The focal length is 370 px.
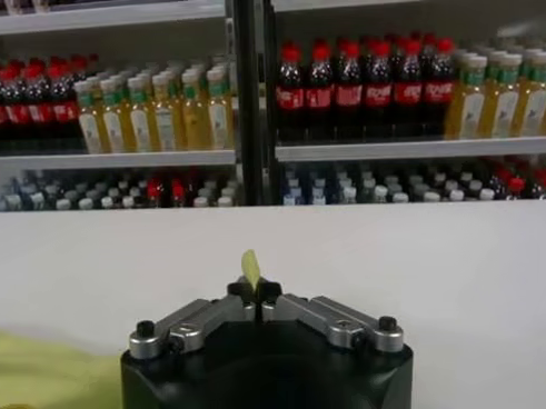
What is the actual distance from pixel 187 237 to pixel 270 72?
0.575m

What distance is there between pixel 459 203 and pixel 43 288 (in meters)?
0.483

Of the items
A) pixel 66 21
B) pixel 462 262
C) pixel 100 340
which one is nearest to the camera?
pixel 100 340

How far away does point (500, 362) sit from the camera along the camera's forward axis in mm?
270

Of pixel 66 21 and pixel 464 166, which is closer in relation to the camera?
pixel 66 21

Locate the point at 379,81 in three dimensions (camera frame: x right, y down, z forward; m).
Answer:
(0.254, -0.294, 0.907)

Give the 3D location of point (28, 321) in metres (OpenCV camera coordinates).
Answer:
(-0.216, 0.104, 0.307)

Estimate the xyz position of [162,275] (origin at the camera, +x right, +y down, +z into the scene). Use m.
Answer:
(-0.112, 0.071, 0.365)

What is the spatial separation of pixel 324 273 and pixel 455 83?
2.538 feet

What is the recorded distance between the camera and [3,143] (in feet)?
3.287

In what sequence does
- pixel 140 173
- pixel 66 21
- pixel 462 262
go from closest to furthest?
1. pixel 462 262
2. pixel 66 21
3. pixel 140 173

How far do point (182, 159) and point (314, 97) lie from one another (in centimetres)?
37.3

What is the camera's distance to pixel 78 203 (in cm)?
111.6

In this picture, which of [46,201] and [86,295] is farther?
[46,201]

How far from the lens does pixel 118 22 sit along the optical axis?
854 millimetres

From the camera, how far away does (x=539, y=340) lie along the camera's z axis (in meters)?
0.289

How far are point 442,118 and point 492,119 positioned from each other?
111 millimetres

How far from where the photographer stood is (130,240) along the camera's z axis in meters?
0.425

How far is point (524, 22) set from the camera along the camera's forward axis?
3.676ft

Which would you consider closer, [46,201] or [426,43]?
[426,43]

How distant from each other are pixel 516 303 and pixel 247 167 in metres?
0.657

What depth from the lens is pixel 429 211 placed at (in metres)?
0.464

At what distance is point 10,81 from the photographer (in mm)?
938
